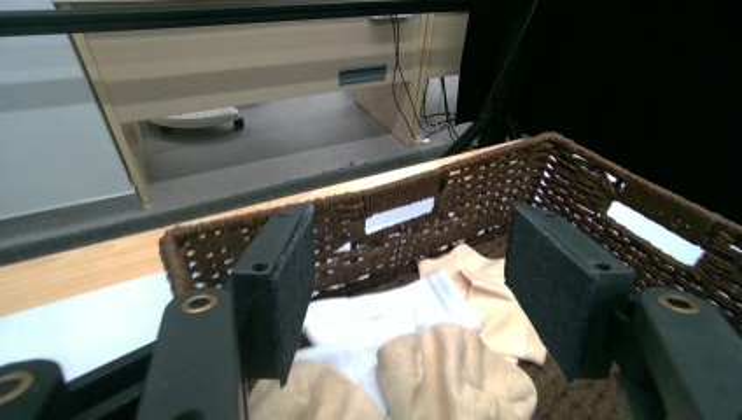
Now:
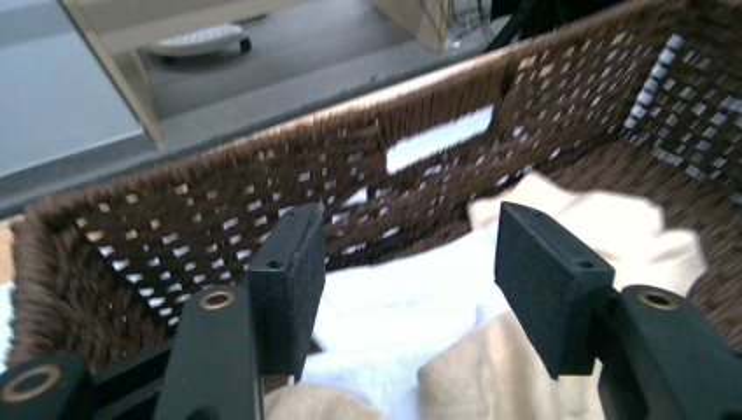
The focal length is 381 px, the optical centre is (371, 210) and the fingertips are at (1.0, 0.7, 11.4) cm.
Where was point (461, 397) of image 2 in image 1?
[402, 364]
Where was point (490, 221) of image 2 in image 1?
[432, 273]
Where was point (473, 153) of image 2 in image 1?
[421, 226]
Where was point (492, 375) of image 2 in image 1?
[423, 357]
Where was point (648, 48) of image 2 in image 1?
[534, 169]
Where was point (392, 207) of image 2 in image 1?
[366, 257]
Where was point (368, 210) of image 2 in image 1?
[350, 257]
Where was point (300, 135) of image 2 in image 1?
[317, 205]
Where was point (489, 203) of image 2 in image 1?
[433, 261]
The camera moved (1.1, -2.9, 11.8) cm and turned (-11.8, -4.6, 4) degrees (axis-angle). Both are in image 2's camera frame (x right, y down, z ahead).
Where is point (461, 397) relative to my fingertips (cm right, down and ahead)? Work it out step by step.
Same point in image 1: (402, 364)
Lens distortion: small
With the camera's turn undone = (402, 364) rotated by (11.8, 4.6, -4) degrees = (438, 276)
Disparity in y = 276 - 397 = -121 px
Pixels from centre = 276 - 210 = 66 px
Depth = (focal length · move down - pixels from centre · move ahead) / disparity = (381 · (-2.9) - 66 · 11.8) / (-121) = (-1104.9 - 778.8) / (-121) = -1883.7 / (-121) = 15.6 cm
Right of the camera = (x - centre x) · depth / focal length = (461 - 371) · 15.6 / 381 = 3.7 cm
Down from the camera = (y - centre y) · depth / focal length = (397 - 210) · 15.6 / 381 = 7.7 cm
Offset = (right, down, depth) - fingertips = (3.7, 7.7, 15.6) - (1.0, 0.7, 11.4) = (2.7, 7.0, 4.2) cm
If I closed now, would that point be between the fingertips? no
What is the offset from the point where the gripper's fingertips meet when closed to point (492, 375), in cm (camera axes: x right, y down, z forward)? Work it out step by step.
Same point in image 1: (423, 357)
Lens distortion: small
With the camera's turn undone = (423, 357) rotated by (11.8, 4.6, -4) degrees = (458, 269)
Disparity in y = 269 - 375 = -106 px
Pixels from centre = 269 - 210 = 59 px
Depth = (focal length · move down - pixels from centre · move ahead) / disparity = (381 · (-2.9) - 59 · 11.8) / (-106) = (-1104.9 - 696.2) / (-106) = -1801.1 / (-106) = 17.0 cm
Right of the camera = (x - centre x) · depth / focal length = (492 - 371) · 17.0 / 381 = 5.4 cm
Down from the camera = (y - centre y) · depth / focal length = (375 - 210) · 17.0 / 381 = 7.4 cm
Offset = (right, down, depth) - fingertips = (5.4, 7.4, 17.0) - (1.0, 0.7, 11.4) = (4.4, 6.7, 5.6) cm
If I closed now, would that point be between the fingertips? no
